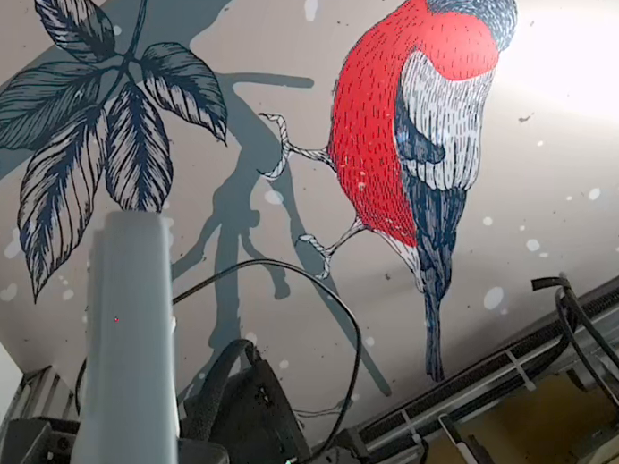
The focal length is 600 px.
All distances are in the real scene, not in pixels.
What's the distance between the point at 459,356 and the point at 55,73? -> My estimate is 57.7 cm.
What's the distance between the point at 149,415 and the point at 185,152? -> My estimate is 62.2 cm.
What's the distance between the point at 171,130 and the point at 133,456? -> My estimate is 62.3 cm.
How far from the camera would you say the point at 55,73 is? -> About 62.5 cm.
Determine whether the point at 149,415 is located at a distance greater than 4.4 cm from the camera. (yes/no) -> yes
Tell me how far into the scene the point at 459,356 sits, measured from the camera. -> The point at 459,356 sits about 83.1 cm away.
